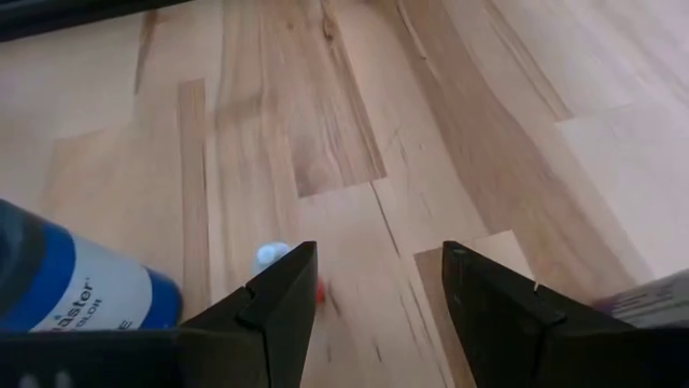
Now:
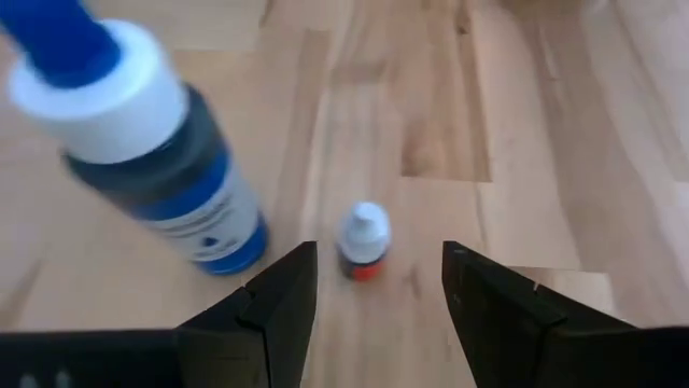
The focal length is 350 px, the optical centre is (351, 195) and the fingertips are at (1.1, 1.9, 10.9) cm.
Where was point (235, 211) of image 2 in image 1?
[108, 297]
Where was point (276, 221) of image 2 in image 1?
[185, 282]
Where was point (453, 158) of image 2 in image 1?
[346, 164]
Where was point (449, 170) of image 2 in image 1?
[344, 177]
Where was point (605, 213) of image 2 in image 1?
[499, 172]
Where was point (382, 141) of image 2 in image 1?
[274, 170]
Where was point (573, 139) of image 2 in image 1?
[454, 109]
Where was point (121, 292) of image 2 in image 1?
out of view
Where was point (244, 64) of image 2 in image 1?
[126, 136]
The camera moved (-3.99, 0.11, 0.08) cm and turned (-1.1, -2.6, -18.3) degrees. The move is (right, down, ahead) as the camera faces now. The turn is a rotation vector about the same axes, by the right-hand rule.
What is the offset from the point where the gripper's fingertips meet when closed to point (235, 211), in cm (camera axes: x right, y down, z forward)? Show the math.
Same point in image 1: (108, 297)
Lens distortion: small
Corrected for the turn = (108, 297) rotated by (1.1, 2.6, 18.3) degrees = (114, 211)
Disparity in x = 114 − 235 = -121 px
Pixels from centre = 114 − 351 = -237 px
Depth = (focal length × move right − pixels from centre × move ahead) ÷ disparity = (350 × (-3.99) − (-237) × 0.08) ÷ (-121) = (-1396.5 − (-18.96)) ÷ (-121) = -1377.54 ÷ (-121) = 11.4 cm
Right of the camera = (x − centre x) × depth ÷ focal length = (235 − 351) × 11.4 ÷ 350 = -3.8 cm
Down from the camera = (y − centre y) × depth ÷ focal length = (211 − 195) × 11.4 ÷ 350 = 0.5 cm
From the fingertips = (right, down, depth) − fingertips = (-3.8, 0.5, 11.4) − (1.1, 1.9, 10.9) = (-4.9, -1.4, 0.5) cm
Between the fingers? maybe
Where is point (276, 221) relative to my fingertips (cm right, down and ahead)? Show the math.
Same point in image 1: (185, 282)
Lens distortion: small
Corrected for the turn = (185, 282) rotated by (1.1, 2.6, 18.3) degrees = (187, 221)
Disparity in x = 187 − 276 = -89 px
Pixels from centre = 187 − 351 = -164 px
Depth = (focal length × move right − pixels from centre × move ahead) ÷ disparity = (350 × (-3.99) − (-164) × 0.08) ÷ (-89) = (-1396.5 − (-13.12)) ÷ (-89) = -1383.38 ÷ (-89) = 15.5 cm
Right of the camera = (x − centre x) × depth ÷ focal length = (276 − 351) × 15.5 ÷ 350 = -3.3 cm
Down from the camera = (y − centre y) × depth ÷ focal length = (221 − 195) × 15.5 ÷ 350 = 1.2 cm
From the fingertips = (right, down, depth) − fingertips = (-3.3, 1.2, 15.5) − (1.1, 1.9, 10.9) = (-4.4, -0.7, 4.6) cm
Between the fingers? no
